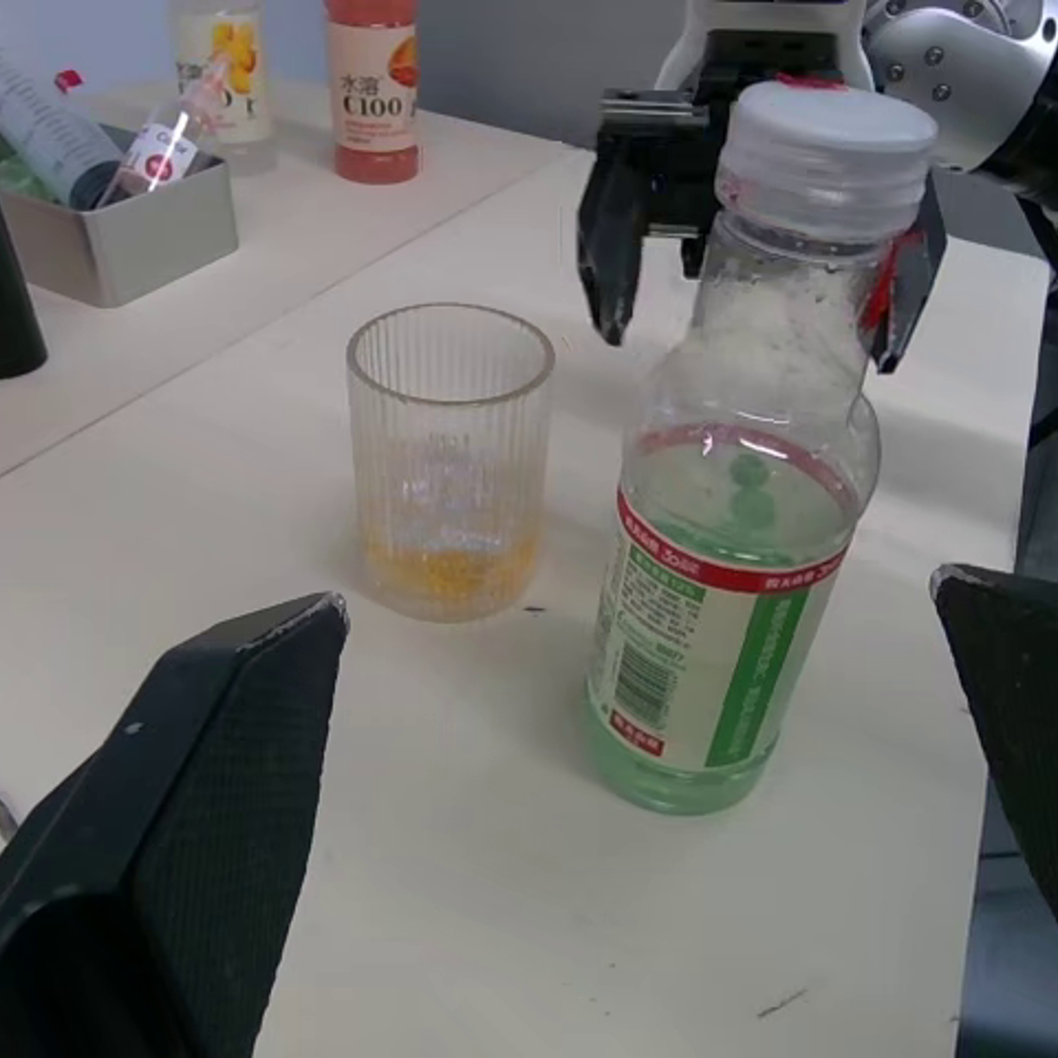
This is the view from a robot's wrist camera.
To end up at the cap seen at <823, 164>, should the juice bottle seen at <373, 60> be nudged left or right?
right

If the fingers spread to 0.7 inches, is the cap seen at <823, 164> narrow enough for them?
no

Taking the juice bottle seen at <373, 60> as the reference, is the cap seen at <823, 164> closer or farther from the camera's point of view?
closer

